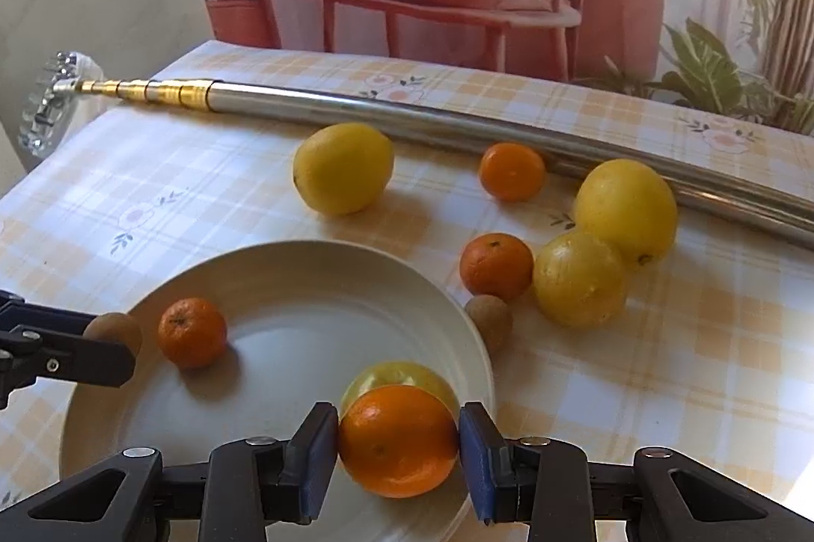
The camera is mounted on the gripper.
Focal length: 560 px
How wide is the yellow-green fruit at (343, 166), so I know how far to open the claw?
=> Just about 6.0cm.
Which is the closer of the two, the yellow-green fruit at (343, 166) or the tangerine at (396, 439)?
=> The tangerine is nearer the lens.
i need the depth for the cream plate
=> Its depth is about 28.4cm.
